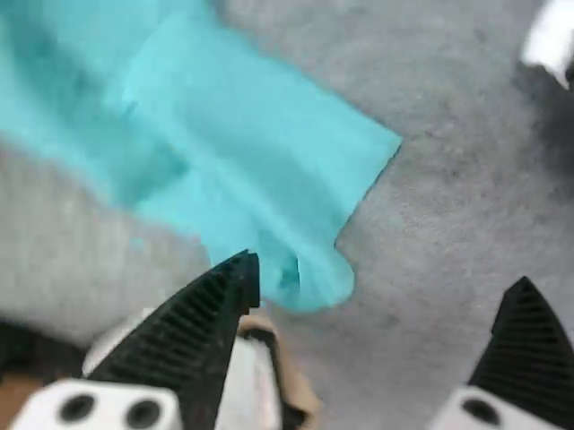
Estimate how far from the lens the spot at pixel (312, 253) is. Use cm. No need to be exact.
Approx. 19 cm.
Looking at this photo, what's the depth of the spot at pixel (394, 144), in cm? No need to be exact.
Approx. 18 cm.
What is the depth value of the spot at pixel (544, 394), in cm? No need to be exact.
Approx. 8 cm.
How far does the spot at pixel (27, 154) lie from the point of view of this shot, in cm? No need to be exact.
Approx. 19 cm.
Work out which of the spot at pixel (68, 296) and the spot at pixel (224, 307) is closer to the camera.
The spot at pixel (224, 307).
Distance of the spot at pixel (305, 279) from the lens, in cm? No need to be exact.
Approx. 19 cm.
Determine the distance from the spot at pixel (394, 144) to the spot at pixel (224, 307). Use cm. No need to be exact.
Approx. 11 cm.
